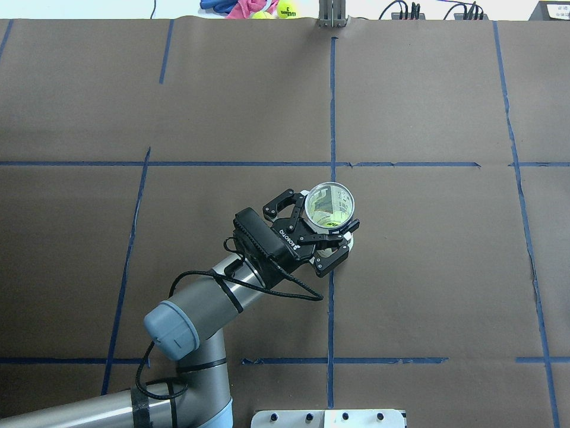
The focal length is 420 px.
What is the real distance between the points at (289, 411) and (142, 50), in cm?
87.5
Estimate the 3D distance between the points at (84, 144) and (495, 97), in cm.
93.0
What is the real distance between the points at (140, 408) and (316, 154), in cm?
56.2
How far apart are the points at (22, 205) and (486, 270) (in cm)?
95.5
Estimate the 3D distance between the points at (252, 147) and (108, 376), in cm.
51.5
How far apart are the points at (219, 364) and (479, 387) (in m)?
0.453
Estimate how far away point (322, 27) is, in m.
1.024
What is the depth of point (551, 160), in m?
0.901
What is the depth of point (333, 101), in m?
0.953
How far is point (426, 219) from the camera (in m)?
0.855
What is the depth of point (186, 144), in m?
0.907
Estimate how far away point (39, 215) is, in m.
0.851
